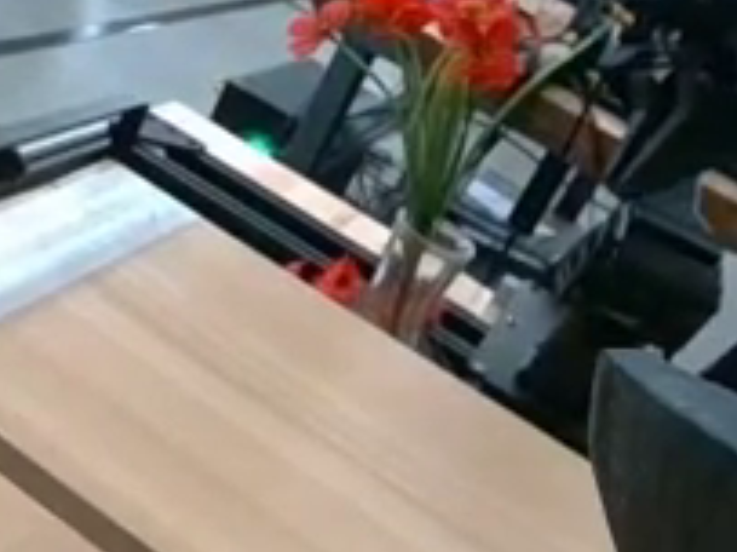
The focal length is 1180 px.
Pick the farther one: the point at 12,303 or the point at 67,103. the point at 67,103
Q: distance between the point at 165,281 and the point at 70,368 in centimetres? 8.6 centimetres
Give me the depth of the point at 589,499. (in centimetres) 46.8 centimetres
